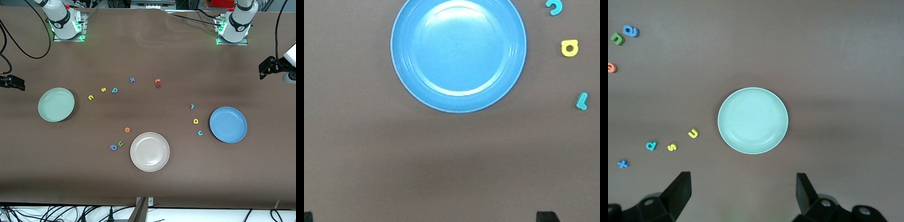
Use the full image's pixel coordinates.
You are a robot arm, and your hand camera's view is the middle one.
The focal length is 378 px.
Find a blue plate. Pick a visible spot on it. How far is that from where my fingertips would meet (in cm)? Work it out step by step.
Where the fingertips would meet: at (426, 220), depth: about 16.4 cm
Blue plate: at (458, 45), depth: about 56.3 cm
Forward = object depth - fingertip depth = 56.3 - 16.4 = 39.9 cm
Right of the fingertips: about 2.4 cm
Down from the fingertips: about -11.1 cm
Total distance = sqrt(forward^2 + right^2 + down^2) = sqrt(39.9^2 + 2.4^2 + (-11.1)^2) = 41.5 cm
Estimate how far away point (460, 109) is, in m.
0.56
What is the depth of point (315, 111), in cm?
58.7
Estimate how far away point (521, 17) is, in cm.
56.3
